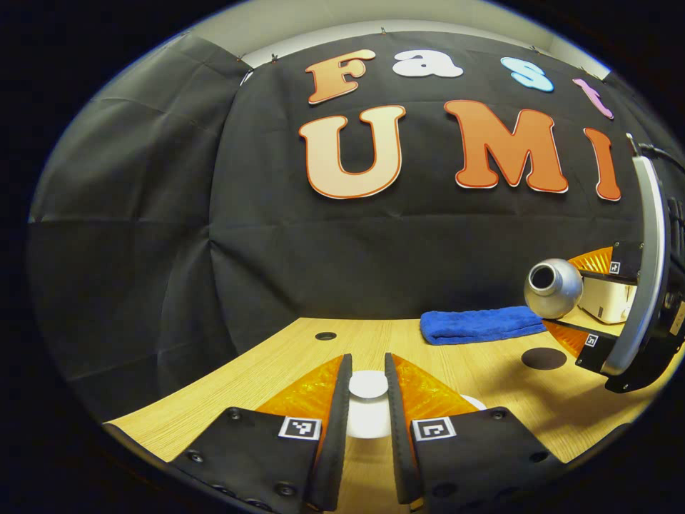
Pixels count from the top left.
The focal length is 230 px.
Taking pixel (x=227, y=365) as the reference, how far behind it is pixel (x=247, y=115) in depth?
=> 258 mm
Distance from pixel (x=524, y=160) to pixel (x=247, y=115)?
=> 928 mm
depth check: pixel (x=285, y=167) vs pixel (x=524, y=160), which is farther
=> Pixel (x=285, y=167)
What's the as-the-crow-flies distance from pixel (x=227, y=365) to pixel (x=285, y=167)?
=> 636 mm
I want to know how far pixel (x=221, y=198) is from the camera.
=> 658 mm
